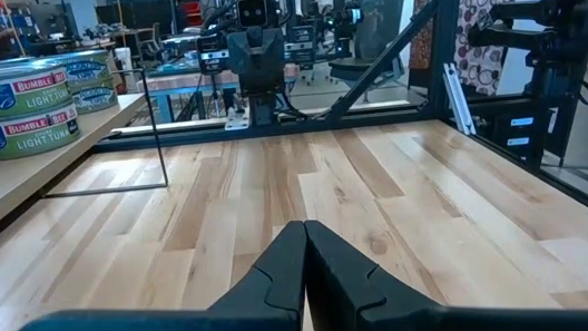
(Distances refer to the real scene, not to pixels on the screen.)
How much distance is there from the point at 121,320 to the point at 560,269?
1.317 feet

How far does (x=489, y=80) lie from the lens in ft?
9.187

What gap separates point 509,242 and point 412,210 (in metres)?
0.105

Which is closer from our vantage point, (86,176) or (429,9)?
(86,176)

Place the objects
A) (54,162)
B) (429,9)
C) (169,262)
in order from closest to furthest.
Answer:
(54,162)
(169,262)
(429,9)

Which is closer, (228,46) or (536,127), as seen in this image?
(228,46)

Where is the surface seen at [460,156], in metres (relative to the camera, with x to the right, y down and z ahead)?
(0.261, -0.014, 0.581)

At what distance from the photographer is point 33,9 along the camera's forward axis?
11.618 feet

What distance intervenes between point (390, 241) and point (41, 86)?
35.2 centimetres

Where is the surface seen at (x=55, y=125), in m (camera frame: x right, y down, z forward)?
(-0.197, -0.033, 0.286)

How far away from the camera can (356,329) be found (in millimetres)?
59

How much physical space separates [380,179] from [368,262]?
0.461 metres

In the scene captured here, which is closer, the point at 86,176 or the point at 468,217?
the point at 468,217

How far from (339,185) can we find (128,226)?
0.946 ft

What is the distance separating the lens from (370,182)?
0.520 meters

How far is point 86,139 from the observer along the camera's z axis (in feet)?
1.056

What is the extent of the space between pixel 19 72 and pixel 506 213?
1.624 feet

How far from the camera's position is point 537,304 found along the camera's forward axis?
0.970ft

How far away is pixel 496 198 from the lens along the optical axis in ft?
1.488

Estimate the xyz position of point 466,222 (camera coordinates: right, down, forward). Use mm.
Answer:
(192, 64, 411)

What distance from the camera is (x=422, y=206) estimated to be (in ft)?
1.470

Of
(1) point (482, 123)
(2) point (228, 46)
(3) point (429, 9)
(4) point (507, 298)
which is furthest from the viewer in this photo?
(1) point (482, 123)

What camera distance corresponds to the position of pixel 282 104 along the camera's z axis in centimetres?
77.4
